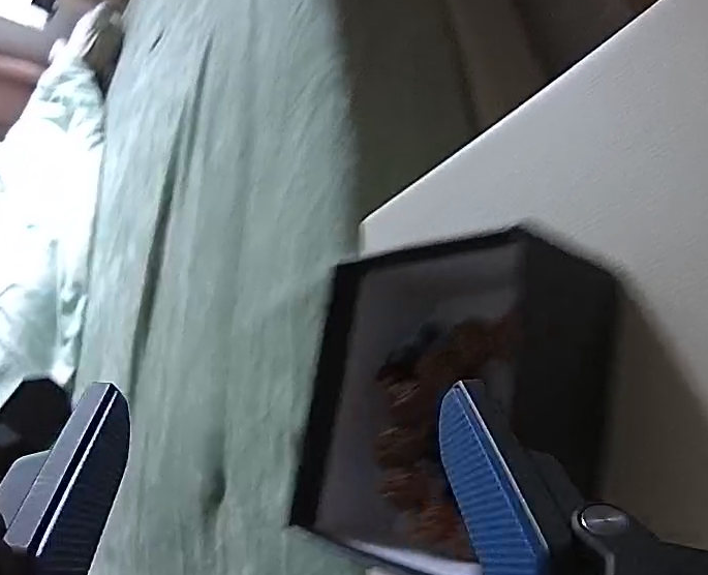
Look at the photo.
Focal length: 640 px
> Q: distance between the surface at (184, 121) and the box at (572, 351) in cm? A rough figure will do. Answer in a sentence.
Going straight from the surface at (184, 121) to the box at (572, 351) covers 65cm.
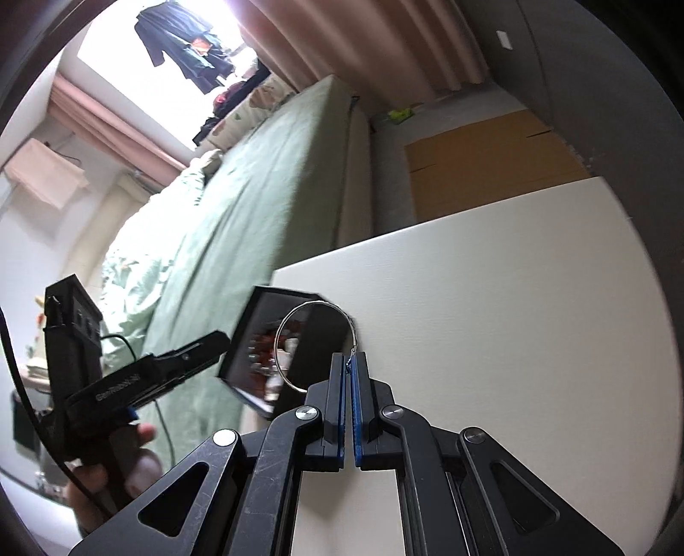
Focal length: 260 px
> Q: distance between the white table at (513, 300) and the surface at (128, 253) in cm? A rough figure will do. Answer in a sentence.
Going straight from the white table at (513, 300) to the surface at (128, 253) covers 128cm.
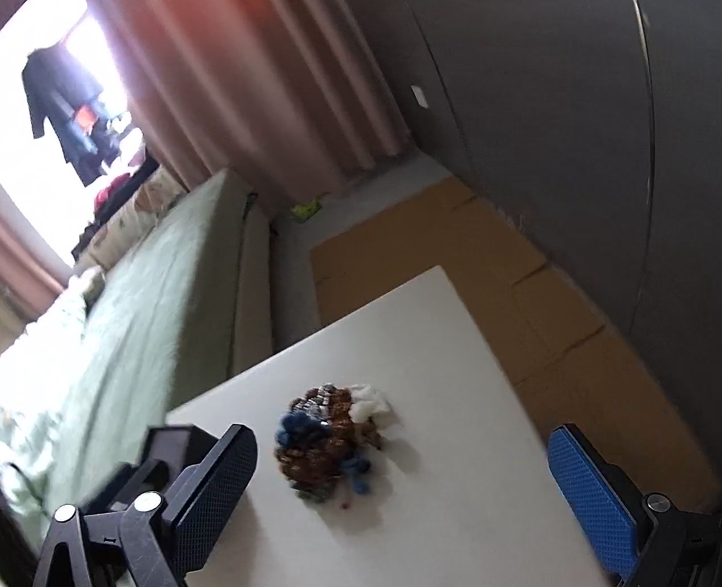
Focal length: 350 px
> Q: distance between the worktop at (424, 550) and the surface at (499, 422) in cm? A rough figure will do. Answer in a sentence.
Going straight from the worktop at (424, 550) to the surface at (499, 422) covers 11cm.
